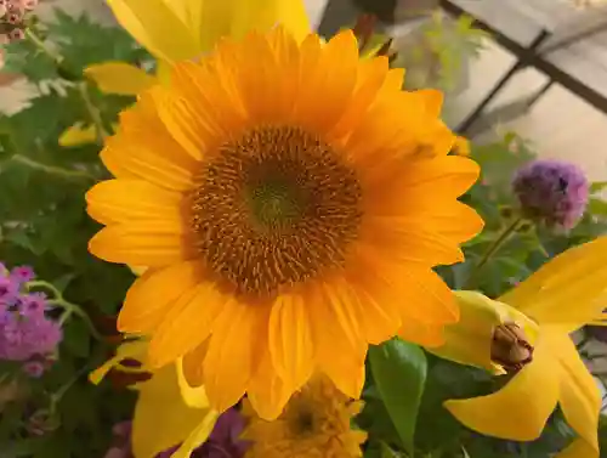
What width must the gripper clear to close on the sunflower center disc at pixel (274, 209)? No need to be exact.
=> Around 54 millimetres.
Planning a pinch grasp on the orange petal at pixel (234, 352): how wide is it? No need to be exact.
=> Around 17 millimetres.
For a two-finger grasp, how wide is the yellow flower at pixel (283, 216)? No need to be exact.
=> Around 125 millimetres.
